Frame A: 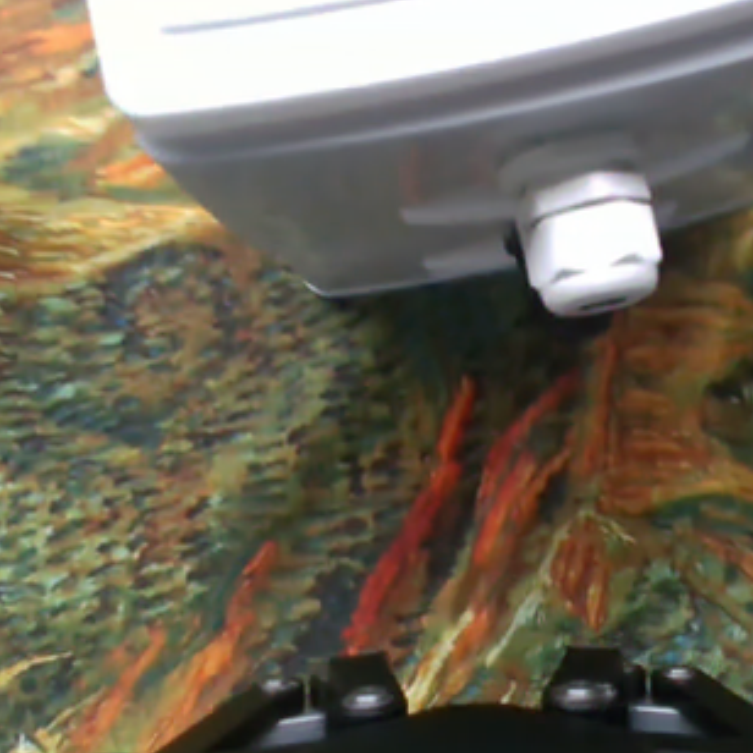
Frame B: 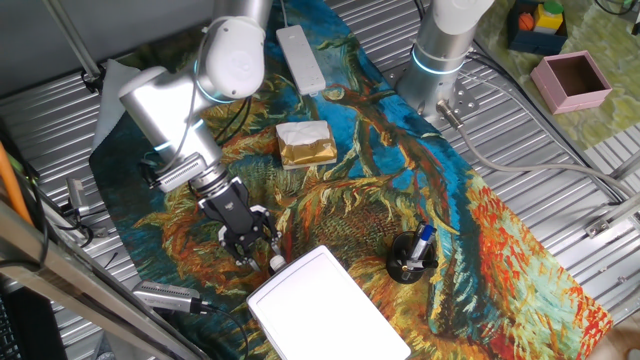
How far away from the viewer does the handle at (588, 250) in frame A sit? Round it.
approx. 9 inches
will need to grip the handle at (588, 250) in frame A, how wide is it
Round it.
approx. 1 inch
